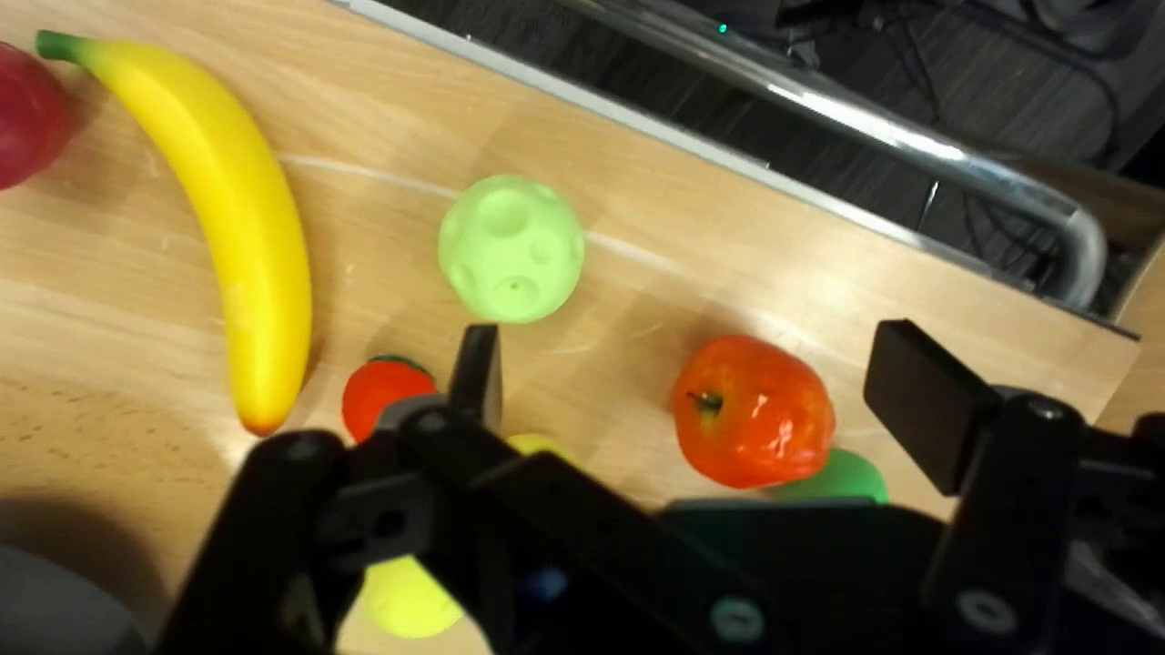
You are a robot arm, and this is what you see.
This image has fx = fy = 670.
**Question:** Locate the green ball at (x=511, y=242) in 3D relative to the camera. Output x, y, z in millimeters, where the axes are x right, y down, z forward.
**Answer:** (-30, -37, 283)

